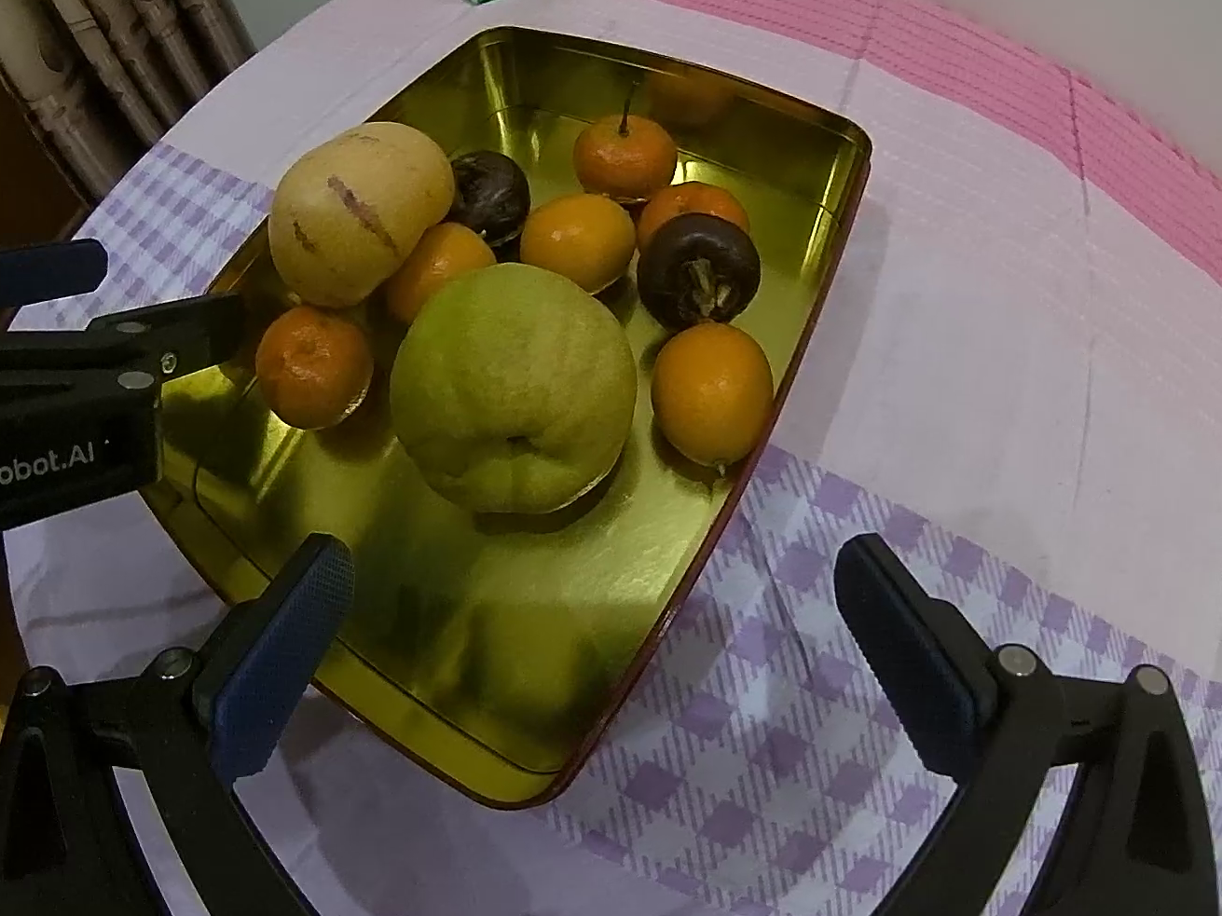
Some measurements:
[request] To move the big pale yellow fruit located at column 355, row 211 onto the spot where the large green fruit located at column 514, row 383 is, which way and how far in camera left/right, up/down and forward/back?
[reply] Right by 48 millimetres / down by 46 millimetres / back by 21 millimetres
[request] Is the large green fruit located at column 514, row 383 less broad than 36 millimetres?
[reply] No
